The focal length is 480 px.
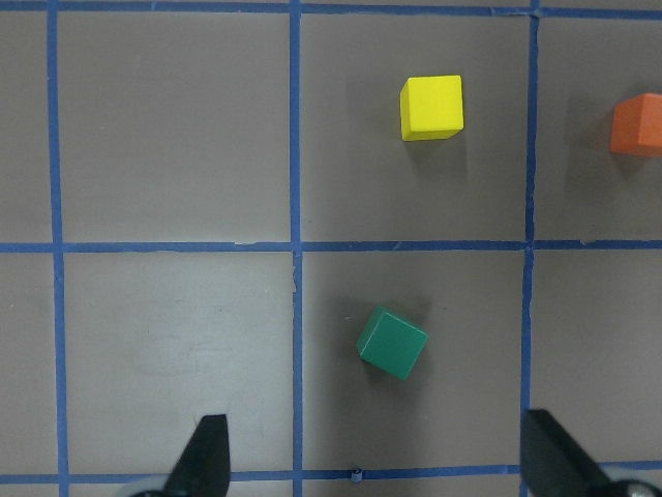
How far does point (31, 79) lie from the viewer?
47.2 centimetres

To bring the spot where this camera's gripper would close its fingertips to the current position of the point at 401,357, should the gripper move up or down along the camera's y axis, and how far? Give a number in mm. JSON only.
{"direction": "down", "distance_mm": 43}

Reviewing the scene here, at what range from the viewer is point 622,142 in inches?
18.75

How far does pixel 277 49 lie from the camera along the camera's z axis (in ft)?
1.58

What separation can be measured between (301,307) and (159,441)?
0.660 ft

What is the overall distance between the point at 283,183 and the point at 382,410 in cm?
25.6

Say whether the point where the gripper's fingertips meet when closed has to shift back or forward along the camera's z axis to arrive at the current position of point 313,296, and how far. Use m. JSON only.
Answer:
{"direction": "forward", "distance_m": 0.333}

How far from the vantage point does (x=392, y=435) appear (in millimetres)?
502

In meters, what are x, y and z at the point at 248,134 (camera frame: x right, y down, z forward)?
(-0.086, -0.117, 0.483)

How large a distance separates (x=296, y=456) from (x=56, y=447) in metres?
0.25

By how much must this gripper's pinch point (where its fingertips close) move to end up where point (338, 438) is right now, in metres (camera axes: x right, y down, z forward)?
(-0.007, 0.139, 0.340)

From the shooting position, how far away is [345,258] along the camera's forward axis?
493mm

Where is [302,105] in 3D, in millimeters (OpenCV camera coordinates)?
(-32, -147, 484)

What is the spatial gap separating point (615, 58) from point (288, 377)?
473mm

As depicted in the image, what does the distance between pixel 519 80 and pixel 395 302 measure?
0.26 metres

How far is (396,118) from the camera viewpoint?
19.23 inches

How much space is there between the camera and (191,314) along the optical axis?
0.49 m

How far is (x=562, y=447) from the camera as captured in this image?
0.393 feet

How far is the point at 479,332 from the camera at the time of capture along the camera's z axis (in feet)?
1.64

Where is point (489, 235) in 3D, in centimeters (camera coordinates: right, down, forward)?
(16.2, -1.5, 49.7)

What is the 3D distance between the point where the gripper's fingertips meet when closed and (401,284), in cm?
34.1

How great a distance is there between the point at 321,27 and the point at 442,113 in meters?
0.15
